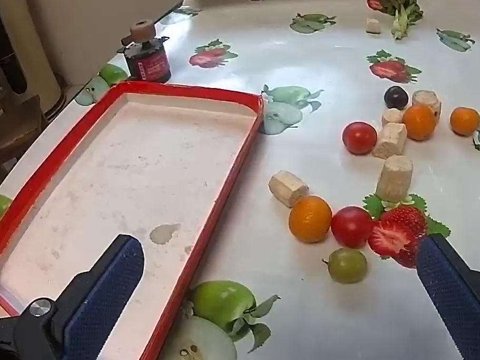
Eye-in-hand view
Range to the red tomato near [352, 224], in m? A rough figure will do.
0.23 meters, roughly.
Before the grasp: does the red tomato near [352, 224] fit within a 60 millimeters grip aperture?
Yes
